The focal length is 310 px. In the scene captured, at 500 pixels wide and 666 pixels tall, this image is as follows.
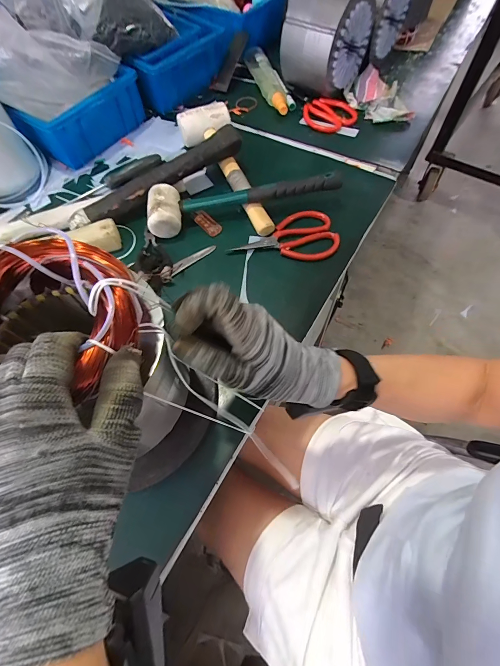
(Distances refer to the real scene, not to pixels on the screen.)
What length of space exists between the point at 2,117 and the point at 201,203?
34.8 centimetres

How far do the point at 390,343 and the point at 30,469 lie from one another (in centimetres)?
117.1

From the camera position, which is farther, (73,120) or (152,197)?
(73,120)

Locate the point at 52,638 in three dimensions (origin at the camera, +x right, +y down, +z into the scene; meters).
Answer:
(-0.077, 0.120, 0.122)

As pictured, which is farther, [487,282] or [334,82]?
[487,282]

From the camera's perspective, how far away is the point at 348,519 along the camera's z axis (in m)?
0.413

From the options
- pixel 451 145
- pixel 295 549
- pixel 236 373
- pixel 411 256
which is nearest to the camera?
pixel 236 373

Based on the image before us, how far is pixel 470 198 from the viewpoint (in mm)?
1476

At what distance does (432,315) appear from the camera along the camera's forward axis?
1.188m

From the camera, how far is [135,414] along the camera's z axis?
176 mm

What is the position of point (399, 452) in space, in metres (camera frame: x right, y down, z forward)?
(0.216, 0.173, 0.451)

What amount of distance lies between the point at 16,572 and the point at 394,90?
2.814 ft

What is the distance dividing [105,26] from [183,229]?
336 millimetres

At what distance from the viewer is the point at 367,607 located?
31.3 centimetres

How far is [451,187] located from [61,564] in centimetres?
181.3

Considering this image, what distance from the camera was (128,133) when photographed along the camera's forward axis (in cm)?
58.9

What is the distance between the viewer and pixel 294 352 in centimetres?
25.5

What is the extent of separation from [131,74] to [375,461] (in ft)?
2.419

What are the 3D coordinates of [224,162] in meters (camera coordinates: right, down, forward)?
(-0.042, -0.284, 0.519)

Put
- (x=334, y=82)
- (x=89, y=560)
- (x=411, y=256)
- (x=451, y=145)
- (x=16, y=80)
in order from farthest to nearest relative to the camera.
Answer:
(x=451, y=145), (x=411, y=256), (x=334, y=82), (x=16, y=80), (x=89, y=560)

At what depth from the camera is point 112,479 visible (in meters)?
0.156

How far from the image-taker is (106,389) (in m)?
0.177

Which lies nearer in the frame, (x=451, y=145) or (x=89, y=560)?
(x=89, y=560)
